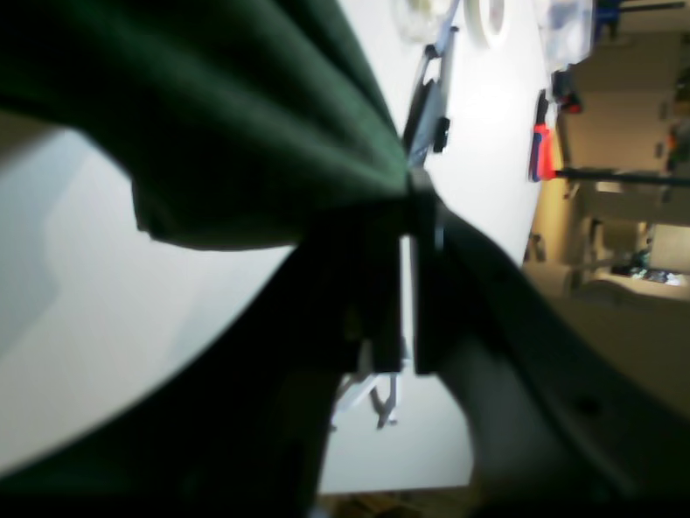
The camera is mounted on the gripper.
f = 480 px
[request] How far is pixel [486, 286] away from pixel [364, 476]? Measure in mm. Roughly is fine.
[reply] 490
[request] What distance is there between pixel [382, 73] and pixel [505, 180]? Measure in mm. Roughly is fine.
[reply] 432
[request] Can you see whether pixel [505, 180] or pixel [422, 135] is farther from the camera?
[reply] pixel [505, 180]
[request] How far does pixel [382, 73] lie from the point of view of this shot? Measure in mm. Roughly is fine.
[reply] 434
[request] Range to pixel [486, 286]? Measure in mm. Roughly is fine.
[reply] 77
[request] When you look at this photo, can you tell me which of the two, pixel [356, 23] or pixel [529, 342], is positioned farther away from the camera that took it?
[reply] pixel [356, 23]
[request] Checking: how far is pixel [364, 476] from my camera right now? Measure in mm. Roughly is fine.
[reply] 513
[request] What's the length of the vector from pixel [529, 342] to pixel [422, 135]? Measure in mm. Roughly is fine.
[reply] 451
